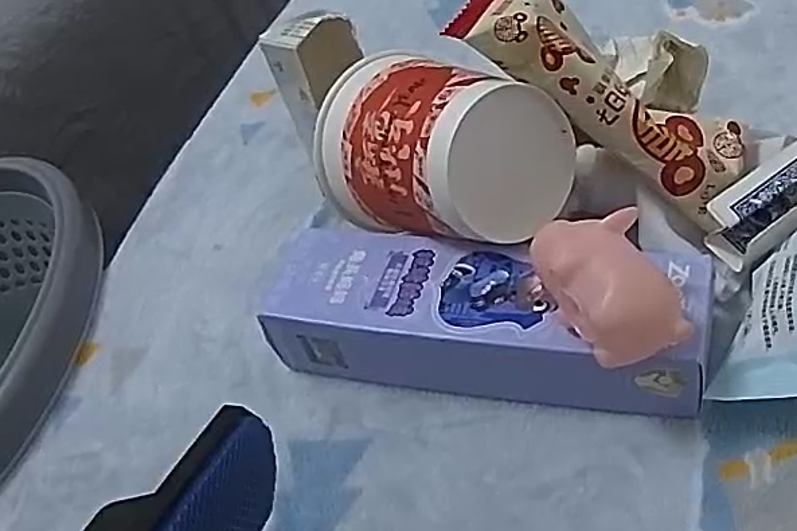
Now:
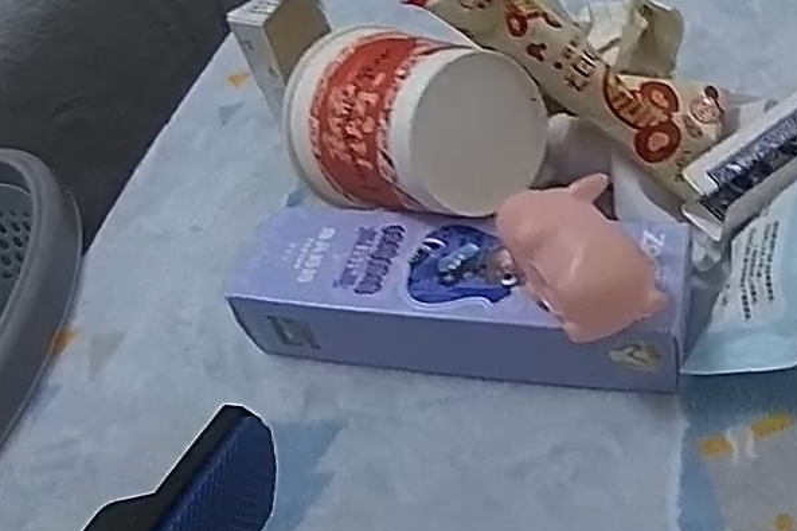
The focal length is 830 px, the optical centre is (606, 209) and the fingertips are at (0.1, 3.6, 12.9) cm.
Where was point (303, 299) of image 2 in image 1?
[334, 319]
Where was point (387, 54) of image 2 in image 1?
[422, 82]
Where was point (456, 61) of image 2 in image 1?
[492, 92]
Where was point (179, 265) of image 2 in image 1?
[200, 281]
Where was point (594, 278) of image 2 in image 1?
[626, 307]
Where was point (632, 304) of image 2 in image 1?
[660, 333]
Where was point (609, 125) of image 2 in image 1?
[636, 158]
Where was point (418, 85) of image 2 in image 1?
[455, 115]
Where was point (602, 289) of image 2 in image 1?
[633, 318]
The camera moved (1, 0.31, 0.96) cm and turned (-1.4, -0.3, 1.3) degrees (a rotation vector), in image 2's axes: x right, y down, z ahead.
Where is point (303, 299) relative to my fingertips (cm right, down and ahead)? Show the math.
Match in image 1: (334, 319)
Lens distortion: too large to triangulate
Depth by eye: about 25.4 cm
Right of the camera: about -9.8 cm
Down from the camera: about 2.9 cm
Offset = (right, down, depth) - fingertips = (-9.8, 2.9, 25.4) - (0.1, 3.6, 12.9) = (-9.9, -0.7, 12.5) cm
Would closing now pinch that exact spot? no
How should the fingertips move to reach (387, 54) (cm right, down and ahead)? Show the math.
Match in image 1: (422, 82)
Lens distortion: too large to triangulate
Depth by eye: about 26.7 cm
Right of the camera: about -7.3 cm
Down from the camera: about -5.2 cm
Offset = (right, down, depth) - fingertips = (-7.3, -5.2, 26.7) - (0.1, 3.6, 12.9) = (-7.4, -8.8, 13.8) cm
Would closing now pinch that exact spot? no
